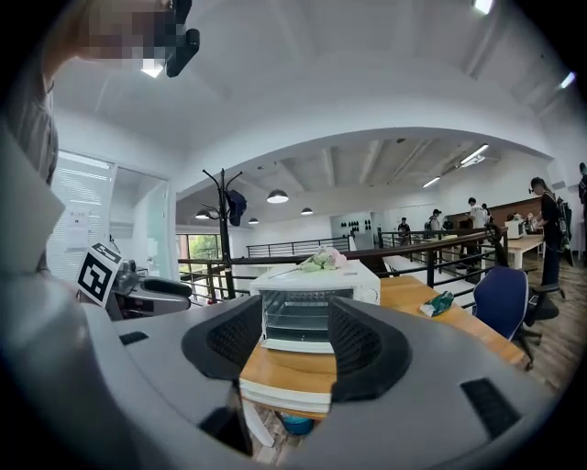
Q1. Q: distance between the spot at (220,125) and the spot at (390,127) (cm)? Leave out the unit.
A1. 232.2

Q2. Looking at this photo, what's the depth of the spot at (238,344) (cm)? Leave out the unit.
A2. 6.5

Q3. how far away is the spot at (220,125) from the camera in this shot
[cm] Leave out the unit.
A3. 171.8

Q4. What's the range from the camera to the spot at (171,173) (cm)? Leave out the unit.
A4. 179.9

